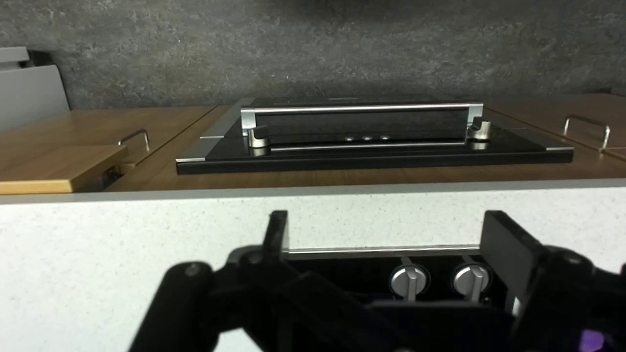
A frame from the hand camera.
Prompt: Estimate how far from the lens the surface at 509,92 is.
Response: 119.1cm

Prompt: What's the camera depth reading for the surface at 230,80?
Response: 119.6cm

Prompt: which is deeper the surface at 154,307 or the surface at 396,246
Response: the surface at 396,246

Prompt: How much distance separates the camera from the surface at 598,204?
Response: 41.1cm

